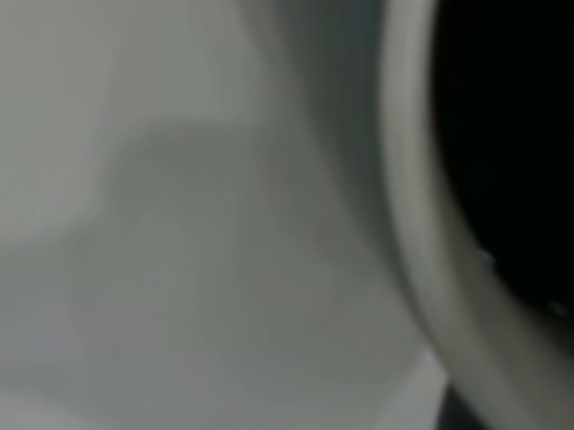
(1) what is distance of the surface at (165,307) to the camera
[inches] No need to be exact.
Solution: 8 in
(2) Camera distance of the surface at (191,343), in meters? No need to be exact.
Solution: 0.20 m
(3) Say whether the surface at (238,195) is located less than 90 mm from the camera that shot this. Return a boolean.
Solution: false
